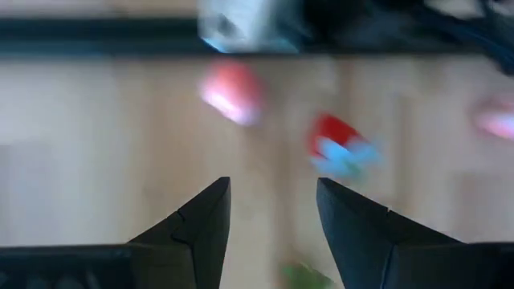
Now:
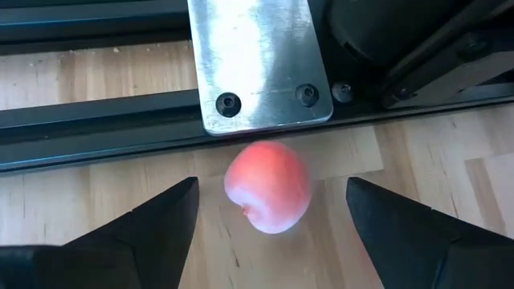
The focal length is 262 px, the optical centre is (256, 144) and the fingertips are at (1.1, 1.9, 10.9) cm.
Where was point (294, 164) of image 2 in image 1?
[263, 83]
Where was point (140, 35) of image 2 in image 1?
out of view
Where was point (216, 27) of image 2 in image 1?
out of view
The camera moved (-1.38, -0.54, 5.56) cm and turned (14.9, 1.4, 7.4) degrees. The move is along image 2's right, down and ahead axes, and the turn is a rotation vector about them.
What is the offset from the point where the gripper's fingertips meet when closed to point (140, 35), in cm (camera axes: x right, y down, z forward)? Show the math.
Same point in image 1: out of view, so can't triangulate
Depth by eye ≈ 12.2 cm
Right of the camera = (x - centre x) * depth / focal length = (140 - 256) * 12.2 / 262 = -5.4 cm
Down from the camera = (y - centre y) * depth / focal length = (35 - 144) * 12.2 / 262 = -5.1 cm
Offset = (right, down, depth) - fingertips = (-5.4, -5.1, 12.2) - (1.1, 1.9, 10.9) = (-6.5, -7.0, 1.3) cm
If I closed now, would that point be between the fingertips? no
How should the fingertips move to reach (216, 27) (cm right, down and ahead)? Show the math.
Same point in image 1: out of view, so can't triangulate
Depth by eye ≈ 10.4 cm
Right of the camera = (x - centre x) * depth / focal length = (216 - 256) * 10.4 / 262 = -1.6 cm
Down from the camera = (y - centre y) * depth / focal length = (27 - 144) * 10.4 / 262 = -4.6 cm
Offset = (right, down, depth) - fingertips = (-1.6, -4.6, 10.4) - (1.1, 1.9, 10.9) = (-2.7, -6.5, -0.5) cm
If I closed now, would that point be between the fingertips? no
